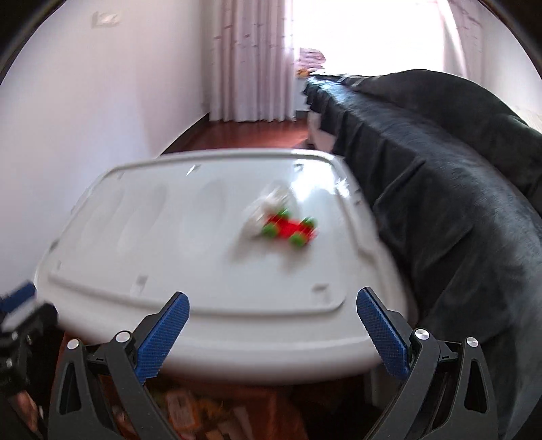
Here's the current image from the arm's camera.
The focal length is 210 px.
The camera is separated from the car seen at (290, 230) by 27.3 centimeters.
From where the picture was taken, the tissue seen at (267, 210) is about 28.7 centimeters away.
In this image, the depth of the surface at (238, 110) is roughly 166.4 centimeters.
